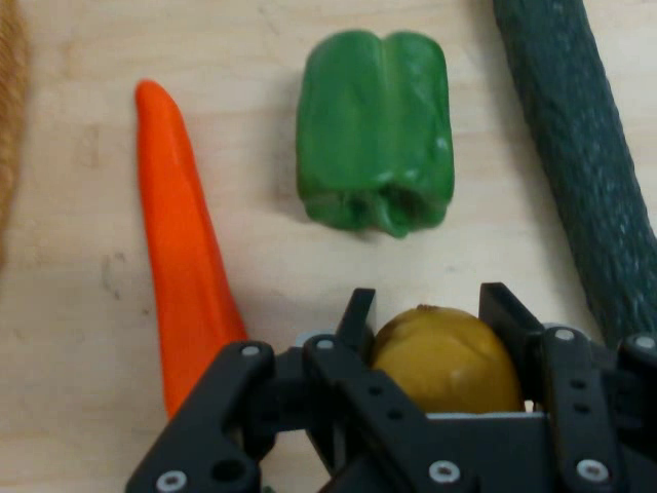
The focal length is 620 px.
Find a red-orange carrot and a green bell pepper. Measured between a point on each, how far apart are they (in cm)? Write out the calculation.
Red-orange carrot: at (184, 278), depth: about 26.0 cm
Green bell pepper: at (376, 128), depth: about 24.6 cm
Difference in the image plane: about 10.0 cm
Depth difference = 26.0 - 24.6 = 1.4 cm
Total distance = sqrt(difference in the image plane^2 + depth difference^2) = sqrt(10.0^2 + 1.4^2) = 10.1 cm
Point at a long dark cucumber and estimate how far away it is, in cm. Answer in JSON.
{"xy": [584, 175], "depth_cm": 27.0}
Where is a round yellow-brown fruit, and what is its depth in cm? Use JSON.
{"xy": [446, 359], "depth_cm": 15.5}
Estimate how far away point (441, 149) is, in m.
0.251
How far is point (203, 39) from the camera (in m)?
0.320
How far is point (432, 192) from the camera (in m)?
0.250
